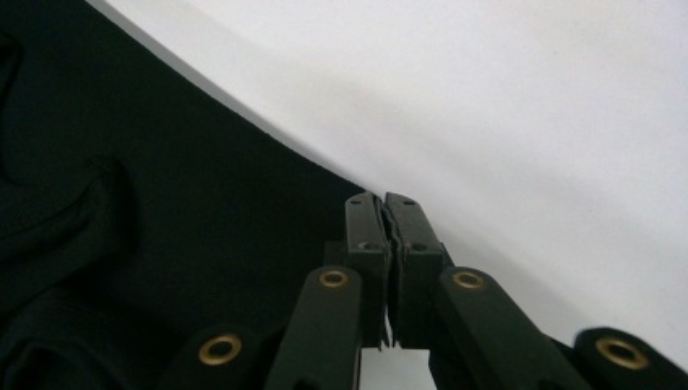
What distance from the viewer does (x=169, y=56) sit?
0.745 feet

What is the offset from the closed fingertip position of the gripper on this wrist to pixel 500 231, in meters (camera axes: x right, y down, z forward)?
(0.065, 0.011, 0.053)

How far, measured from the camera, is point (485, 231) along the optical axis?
166 mm

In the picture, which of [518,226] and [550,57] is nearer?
[518,226]

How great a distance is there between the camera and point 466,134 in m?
0.188

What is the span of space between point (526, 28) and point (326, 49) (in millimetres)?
122

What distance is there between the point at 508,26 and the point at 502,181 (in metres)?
0.106

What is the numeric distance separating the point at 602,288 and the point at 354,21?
0.653 ft

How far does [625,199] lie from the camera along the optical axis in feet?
0.546

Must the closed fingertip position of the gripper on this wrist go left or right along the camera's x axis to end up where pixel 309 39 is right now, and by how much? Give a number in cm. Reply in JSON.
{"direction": "left", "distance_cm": 3.0}

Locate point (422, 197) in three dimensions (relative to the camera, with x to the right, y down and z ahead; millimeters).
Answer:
(39, 1, 175)

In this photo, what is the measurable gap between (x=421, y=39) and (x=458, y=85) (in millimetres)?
40

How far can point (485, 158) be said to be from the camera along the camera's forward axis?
0.181 m

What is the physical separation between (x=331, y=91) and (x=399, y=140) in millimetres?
50

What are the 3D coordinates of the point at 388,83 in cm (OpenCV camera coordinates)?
(2.6, -6.5, 20.5)

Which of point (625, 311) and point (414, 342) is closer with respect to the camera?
point (414, 342)

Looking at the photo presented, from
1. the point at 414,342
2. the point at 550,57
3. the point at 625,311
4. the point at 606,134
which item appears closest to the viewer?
the point at 414,342

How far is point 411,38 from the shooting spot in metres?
0.217

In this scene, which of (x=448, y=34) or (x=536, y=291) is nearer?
(x=536, y=291)

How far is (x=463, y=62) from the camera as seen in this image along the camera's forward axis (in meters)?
0.206

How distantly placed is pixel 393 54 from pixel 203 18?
132 millimetres

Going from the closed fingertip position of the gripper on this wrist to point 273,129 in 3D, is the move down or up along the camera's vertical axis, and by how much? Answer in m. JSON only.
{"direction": "up", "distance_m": 0.043}

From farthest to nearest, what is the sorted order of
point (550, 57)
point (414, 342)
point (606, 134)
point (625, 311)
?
point (550, 57), point (606, 134), point (625, 311), point (414, 342)

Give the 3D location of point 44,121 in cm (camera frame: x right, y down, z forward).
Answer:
(-16.6, -4.1, 19.4)

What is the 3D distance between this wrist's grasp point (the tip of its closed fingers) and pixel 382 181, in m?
0.071

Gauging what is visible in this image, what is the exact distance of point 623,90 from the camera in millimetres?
190

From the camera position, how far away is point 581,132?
182 millimetres
